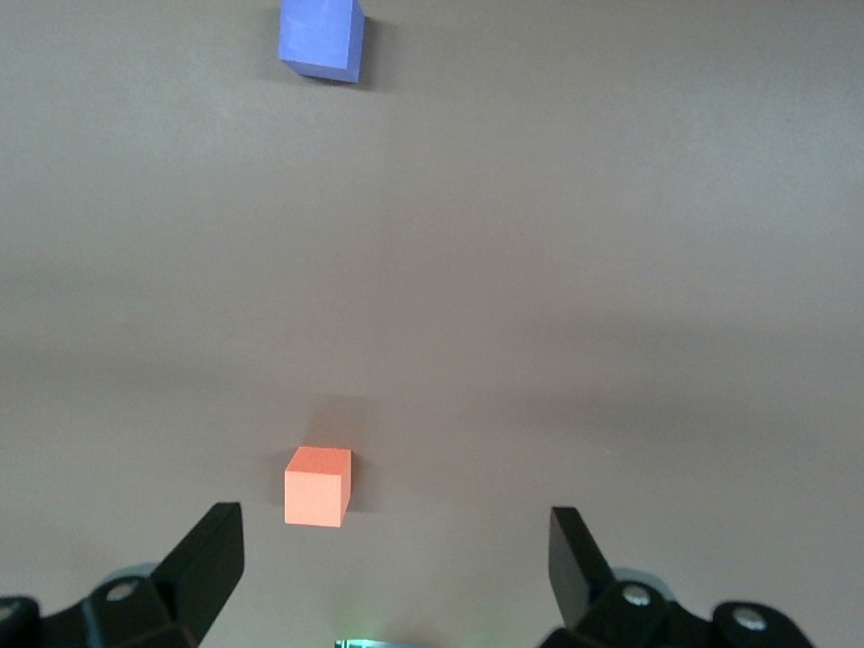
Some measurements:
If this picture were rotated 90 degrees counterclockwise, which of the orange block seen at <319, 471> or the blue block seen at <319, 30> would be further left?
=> The blue block.
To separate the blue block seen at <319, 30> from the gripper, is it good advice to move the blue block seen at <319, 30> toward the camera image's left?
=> Yes.
